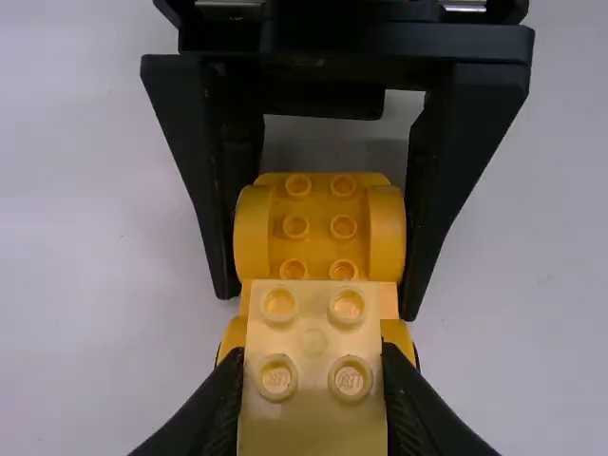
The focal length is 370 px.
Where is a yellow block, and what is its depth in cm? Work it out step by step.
Position in the image: (319, 225)
Edge pixels: (235, 226), (405, 227)
Apparent size = sqrt((405 - 235)^2 + (227 - 226)^2) = 170 px
Physical size ≈ 5.4 cm
Distance from the camera = focal length * physical size / apparent size = 370 * 5.4 / 170 = 11.8 cm
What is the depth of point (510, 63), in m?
0.090
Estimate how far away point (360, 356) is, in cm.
8.5
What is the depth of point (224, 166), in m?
0.118
